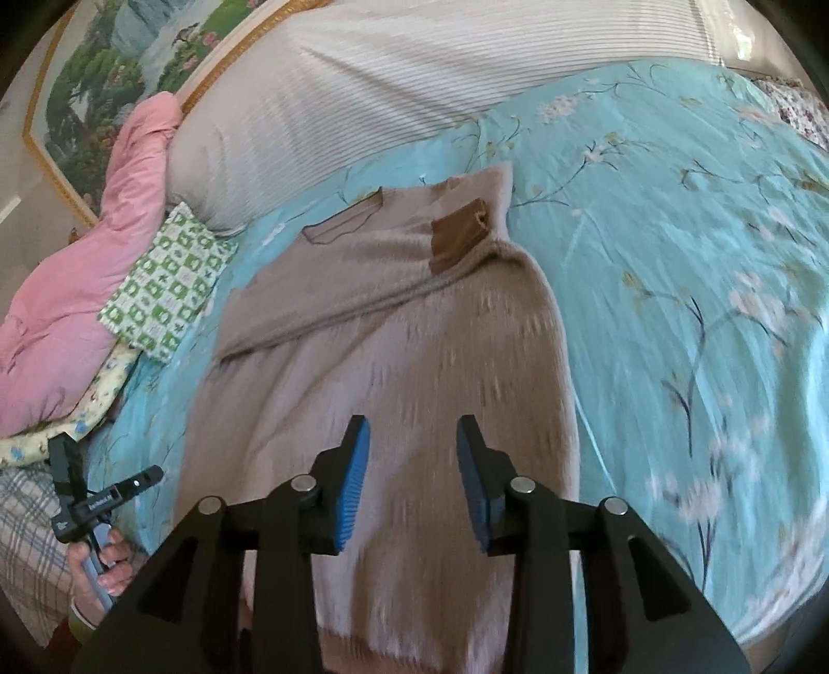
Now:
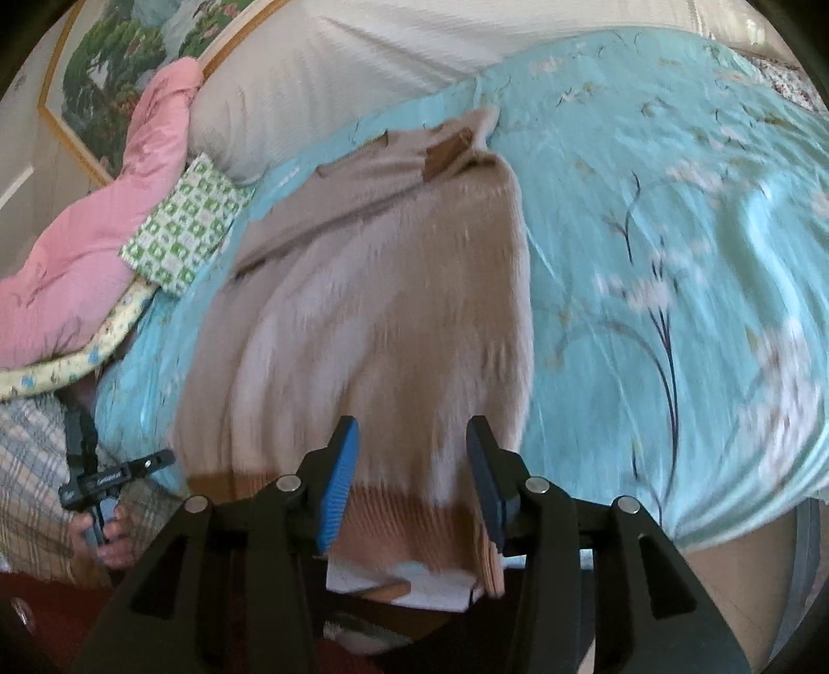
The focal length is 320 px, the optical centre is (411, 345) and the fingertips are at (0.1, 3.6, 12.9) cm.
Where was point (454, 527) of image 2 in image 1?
out of view
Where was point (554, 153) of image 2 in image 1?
[594, 252]
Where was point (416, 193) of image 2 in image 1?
[423, 290]
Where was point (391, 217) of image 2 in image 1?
[396, 324]
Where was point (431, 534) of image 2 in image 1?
out of view
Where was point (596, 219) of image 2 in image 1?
[654, 381]
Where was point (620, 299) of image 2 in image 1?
[672, 508]
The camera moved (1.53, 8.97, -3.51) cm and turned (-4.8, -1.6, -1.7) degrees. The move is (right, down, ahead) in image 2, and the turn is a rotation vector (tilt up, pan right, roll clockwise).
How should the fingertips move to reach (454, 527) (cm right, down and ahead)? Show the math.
Match in image 1: out of view, so can't triangulate
Depth ≈ 13.0 cm
Right of the camera ≈ 2.0 cm
Down from the camera ≈ 8.4 cm
From the fingertips = (right, down, depth) - fingertips = (2.0, 8.4, 13.0) - (0.1, 3.6, 12.9) = (1.9, 4.8, 0.1) cm
Between the fingers? no
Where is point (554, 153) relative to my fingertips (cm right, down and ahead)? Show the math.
Match in image 1: (594, 252)
Lens distortion: too large to triangulate
Depth ≈ 22.7 cm
Right of the camera ≈ 12.8 cm
Down from the camera ≈ -17.2 cm
From the fingertips = (right, down, depth) - fingertips = (12.8, -17.2, 22.7) - (0.1, 3.6, 12.9) = (12.7, -20.8, 9.8) cm
Between the fingers? no
